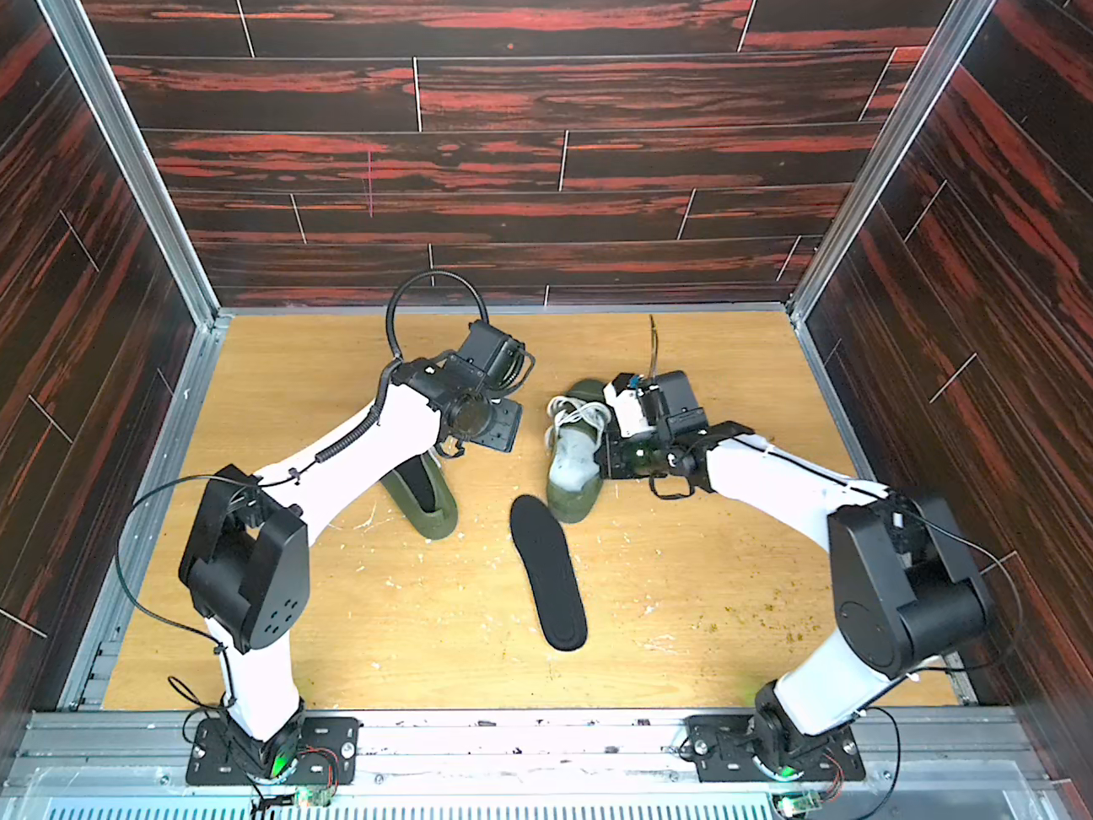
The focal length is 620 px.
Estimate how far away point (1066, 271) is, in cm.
69.2
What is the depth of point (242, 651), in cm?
50.0
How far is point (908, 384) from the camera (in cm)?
94.7
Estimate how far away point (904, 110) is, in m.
0.92
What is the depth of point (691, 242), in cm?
113.0
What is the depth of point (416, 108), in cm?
91.9
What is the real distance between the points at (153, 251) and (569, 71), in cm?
76.8
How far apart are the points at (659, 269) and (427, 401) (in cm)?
71.9
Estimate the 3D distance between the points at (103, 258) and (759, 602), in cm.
107.4
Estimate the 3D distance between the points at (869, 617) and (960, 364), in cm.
54.8
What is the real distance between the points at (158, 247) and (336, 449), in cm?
77.4
